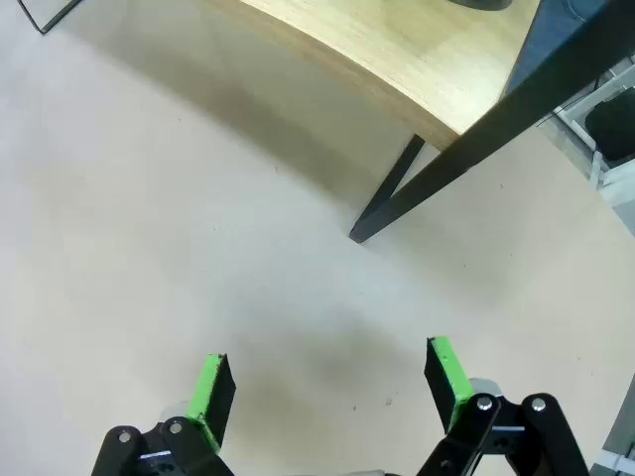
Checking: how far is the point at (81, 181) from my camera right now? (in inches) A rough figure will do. roughly 10 in
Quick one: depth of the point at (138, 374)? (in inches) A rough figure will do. roughly 9 in
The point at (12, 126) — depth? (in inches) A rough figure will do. roughly 11 in
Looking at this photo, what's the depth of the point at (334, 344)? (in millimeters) roughly 242 mm
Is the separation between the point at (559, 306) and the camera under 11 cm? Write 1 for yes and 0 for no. 0
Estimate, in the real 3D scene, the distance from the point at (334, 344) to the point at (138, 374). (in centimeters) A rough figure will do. roughly 15 cm
